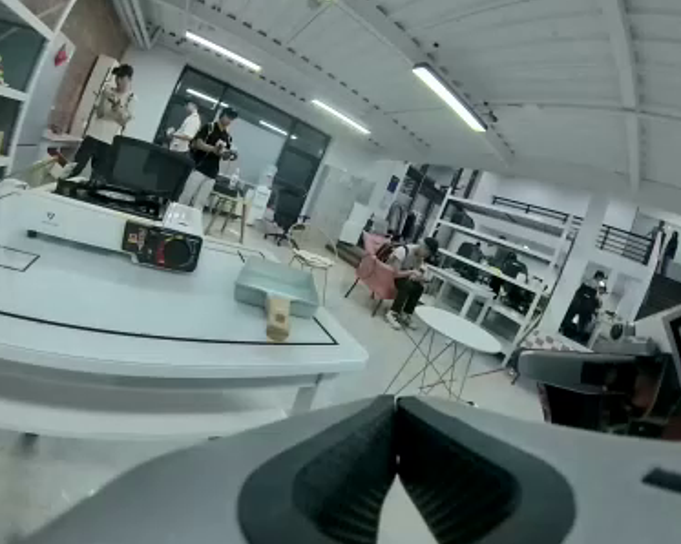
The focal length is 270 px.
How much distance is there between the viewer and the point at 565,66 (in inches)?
57.69

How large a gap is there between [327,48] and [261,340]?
396.5 cm

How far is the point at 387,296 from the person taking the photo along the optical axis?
3.10 meters

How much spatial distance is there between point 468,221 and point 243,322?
13.057 ft

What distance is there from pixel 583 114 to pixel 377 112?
3344 millimetres

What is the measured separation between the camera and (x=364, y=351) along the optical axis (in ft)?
1.54

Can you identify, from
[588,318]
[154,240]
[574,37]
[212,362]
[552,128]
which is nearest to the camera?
[212,362]

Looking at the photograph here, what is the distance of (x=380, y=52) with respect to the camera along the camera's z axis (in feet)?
8.66

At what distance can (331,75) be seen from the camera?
12.297 ft

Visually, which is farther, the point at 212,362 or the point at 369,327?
the point at 369,327

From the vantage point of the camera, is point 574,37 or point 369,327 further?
point 369,327

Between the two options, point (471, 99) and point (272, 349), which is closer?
point (272, 349)

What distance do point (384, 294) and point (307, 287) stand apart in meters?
2.54

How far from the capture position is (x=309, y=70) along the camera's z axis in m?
3.62

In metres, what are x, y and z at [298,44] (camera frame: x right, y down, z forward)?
(-0.696, -3.067, 3.158)

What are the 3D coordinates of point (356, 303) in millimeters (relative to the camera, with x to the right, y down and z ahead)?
(195, 393, 3378)

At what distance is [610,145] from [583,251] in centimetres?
136.4

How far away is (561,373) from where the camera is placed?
166 millimetres

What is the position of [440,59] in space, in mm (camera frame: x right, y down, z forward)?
(953, -2230, 2291)

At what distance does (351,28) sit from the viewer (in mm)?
2410

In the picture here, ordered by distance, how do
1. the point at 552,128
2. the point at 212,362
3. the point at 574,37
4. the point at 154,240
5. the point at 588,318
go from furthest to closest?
the point at 588,318, the point at 552,128, the point at 574,37, the point at 154,240, the point at 212,362

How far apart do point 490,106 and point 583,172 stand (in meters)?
1.56

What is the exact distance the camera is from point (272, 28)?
291.2cm
